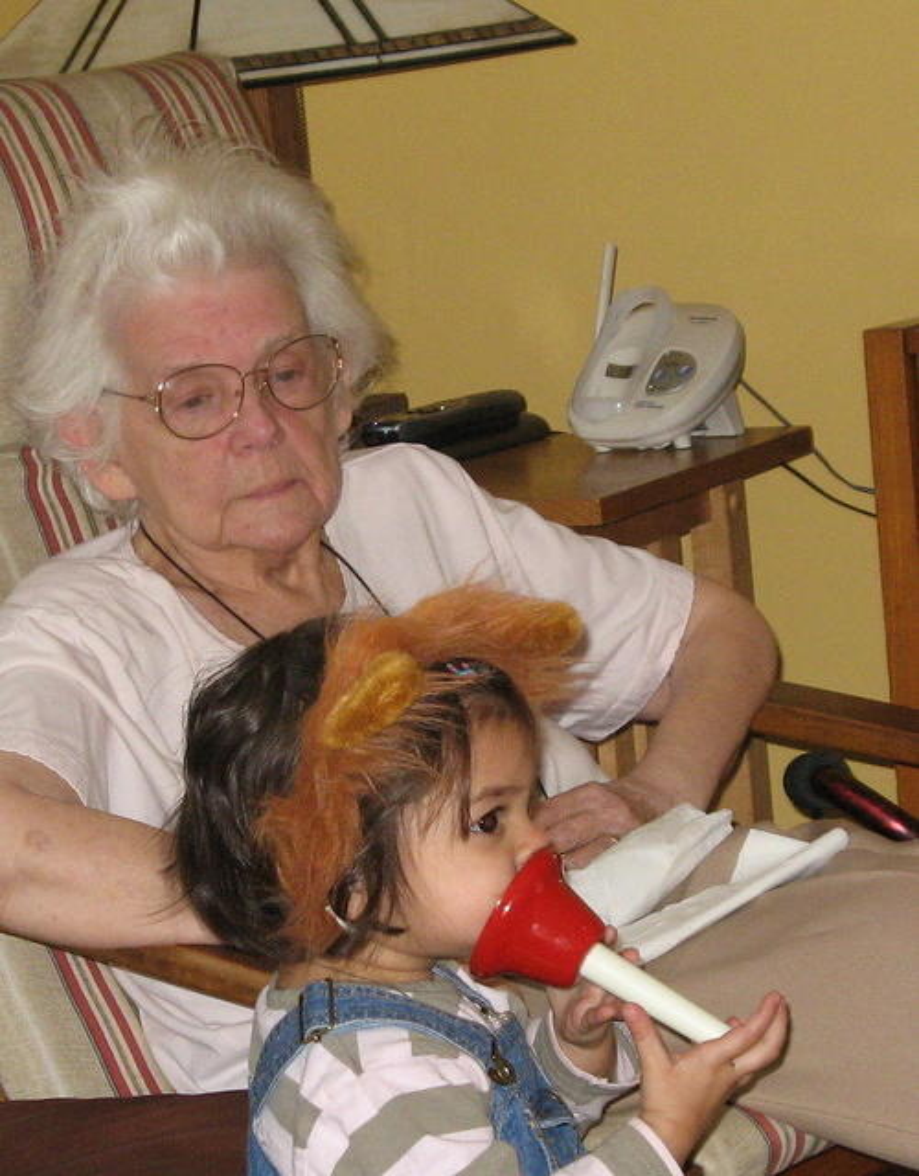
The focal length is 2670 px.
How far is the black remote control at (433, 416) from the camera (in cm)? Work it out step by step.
Edges: (362, 442), (526, 401)
True span parallel to the image plane ≈ 13.6 cm
Span in pixels = √((526 − 362)² + (442 − 401)²) = 169 px
Depth = focal length × true span / span in pixels = 2670 × 13.6 / 169 = 214.9 cm
